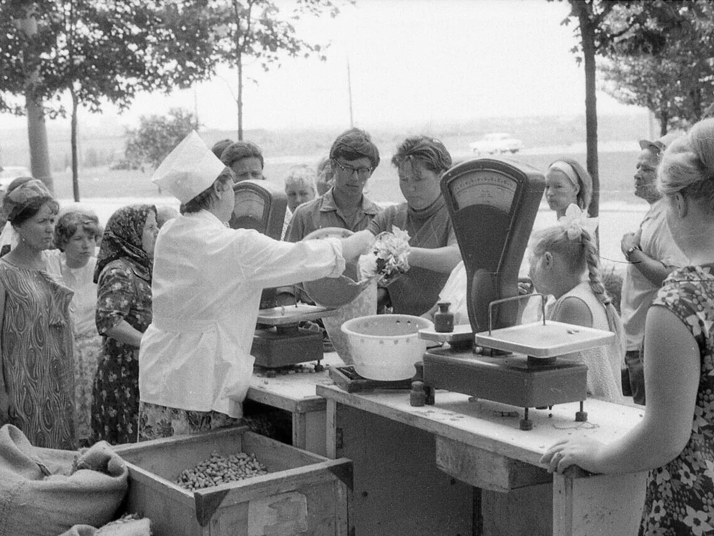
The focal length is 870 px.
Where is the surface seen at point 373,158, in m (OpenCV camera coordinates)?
(0.07, -0.47, 3.74)

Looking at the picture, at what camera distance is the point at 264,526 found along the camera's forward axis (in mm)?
2462

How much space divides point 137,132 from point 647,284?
42.9 ft

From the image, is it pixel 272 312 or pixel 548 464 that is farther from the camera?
pixel 272 312

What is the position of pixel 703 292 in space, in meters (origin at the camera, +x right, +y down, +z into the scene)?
(0.67, 0.05, 1.68)

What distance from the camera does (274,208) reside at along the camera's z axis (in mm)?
3421

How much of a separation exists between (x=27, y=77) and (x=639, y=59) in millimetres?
6459

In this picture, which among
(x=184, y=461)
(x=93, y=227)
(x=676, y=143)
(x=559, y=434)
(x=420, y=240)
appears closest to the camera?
(x=676, y=143)

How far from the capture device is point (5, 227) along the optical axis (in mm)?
5205

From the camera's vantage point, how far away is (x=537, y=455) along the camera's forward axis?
1.98m

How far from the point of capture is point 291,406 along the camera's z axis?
2.78 metres

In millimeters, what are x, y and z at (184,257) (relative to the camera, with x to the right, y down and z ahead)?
(-556, -34, 2817)

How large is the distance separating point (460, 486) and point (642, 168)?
207cm

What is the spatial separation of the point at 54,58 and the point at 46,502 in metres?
6.84

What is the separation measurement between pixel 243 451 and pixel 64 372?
4.55 ft

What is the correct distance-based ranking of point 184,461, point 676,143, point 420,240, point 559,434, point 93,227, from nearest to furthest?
point 676,143 < point 559,434 < point 184,461 < point 420,240 < point 93,227

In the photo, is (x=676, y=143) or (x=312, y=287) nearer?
(x=676, y=143)

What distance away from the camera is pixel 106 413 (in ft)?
12.4

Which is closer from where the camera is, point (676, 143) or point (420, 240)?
point (676, 143)

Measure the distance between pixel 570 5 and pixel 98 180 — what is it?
120 ft

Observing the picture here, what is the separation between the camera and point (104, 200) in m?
28.9

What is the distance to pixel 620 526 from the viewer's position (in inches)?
79.8

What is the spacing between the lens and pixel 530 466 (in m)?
2.17
